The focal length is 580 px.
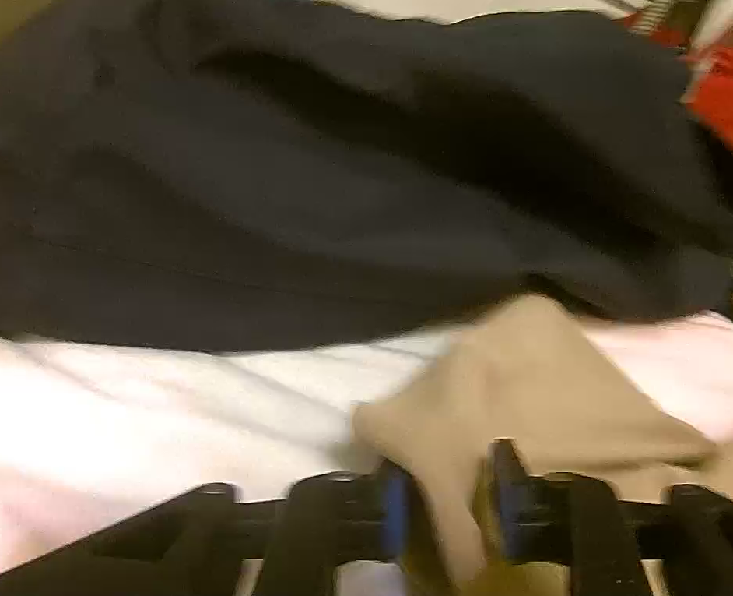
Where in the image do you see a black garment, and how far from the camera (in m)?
(264, 175), 0.196 m

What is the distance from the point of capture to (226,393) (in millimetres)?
177

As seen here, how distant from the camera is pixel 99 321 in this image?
17.8cm

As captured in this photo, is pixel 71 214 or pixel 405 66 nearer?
pixel 71 214

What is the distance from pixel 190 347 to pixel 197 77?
0.311 feet

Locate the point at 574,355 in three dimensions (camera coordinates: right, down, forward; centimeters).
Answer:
(7.3, 2.0, 19.5)

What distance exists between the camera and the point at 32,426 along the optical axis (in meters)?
0.146

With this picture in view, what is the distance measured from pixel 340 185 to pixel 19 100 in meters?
0.130

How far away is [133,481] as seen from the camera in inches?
5.76

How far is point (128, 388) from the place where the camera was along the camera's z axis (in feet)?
0.547

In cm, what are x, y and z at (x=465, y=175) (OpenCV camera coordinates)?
(4.0, -5.0, 23.1)

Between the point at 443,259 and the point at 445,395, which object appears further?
the point at 443,259

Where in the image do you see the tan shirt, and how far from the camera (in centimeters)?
[528, 386], 17.9 centimeters

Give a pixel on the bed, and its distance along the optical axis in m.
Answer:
(61, 440), 0.147 m

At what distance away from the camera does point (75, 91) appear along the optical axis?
0.180 meters

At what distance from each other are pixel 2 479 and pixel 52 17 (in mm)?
170

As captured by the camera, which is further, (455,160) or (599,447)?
(455,160)

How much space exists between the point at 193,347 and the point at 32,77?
0.121 meters

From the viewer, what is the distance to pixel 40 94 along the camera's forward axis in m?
0.180

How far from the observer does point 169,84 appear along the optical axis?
18.8 centimetres
